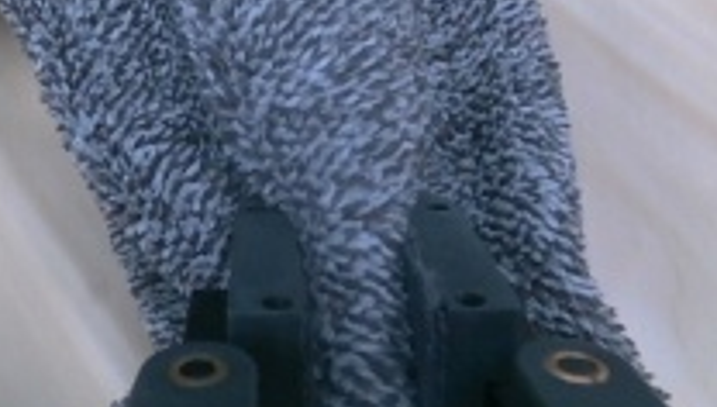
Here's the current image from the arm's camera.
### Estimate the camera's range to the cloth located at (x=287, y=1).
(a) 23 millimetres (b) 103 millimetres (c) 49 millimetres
b

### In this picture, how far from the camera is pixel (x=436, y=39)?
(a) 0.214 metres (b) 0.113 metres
b

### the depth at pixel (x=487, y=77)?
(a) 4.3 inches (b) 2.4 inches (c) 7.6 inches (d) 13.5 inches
a

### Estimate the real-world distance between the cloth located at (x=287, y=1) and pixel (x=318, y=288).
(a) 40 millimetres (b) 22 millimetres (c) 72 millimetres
a

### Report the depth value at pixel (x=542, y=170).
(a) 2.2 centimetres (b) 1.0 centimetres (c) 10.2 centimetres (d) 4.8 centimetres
c

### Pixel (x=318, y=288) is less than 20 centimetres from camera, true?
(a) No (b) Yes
b

